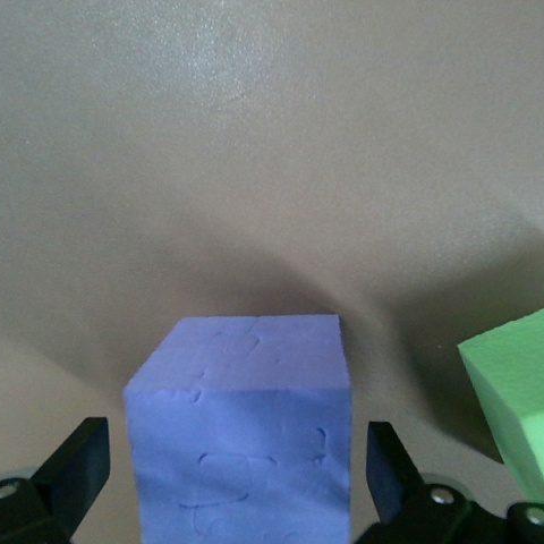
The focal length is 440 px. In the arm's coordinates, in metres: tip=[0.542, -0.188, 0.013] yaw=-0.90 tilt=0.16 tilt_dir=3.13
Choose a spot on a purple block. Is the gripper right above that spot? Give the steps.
Purple block: at (239, 426)
Going straight down, the gripper lands at: (238, 442)
Gap right in the picture ≈ 0.007 m
Gap up in the picture ≈ 0.031 m
Picture right, in the arm's axes = (cos(yaw), sin(yaw)) = (cos(-0.90), sin(-0.90)) = (0.622, -0.783)
Picture up, in the arm's axes = (-sin(yaw), cos(yaw)) = (0.783, 0.622)
Move = gap right * picture right + gap up * picture up = 0.007 * (0.622, -0.783) + 0.031 * (0.783, 0.622) = (0.029, 0.014) m
New position = tip + move = (0.542, -0.188) + (0.029, 0.014) = (0.571, -0.174) m
Length of the move = sqrt(0.029^2 + 0.014^2) = 0.032 m
Lined up (within 0.02 m)? 0.032 >= 0.02, so no
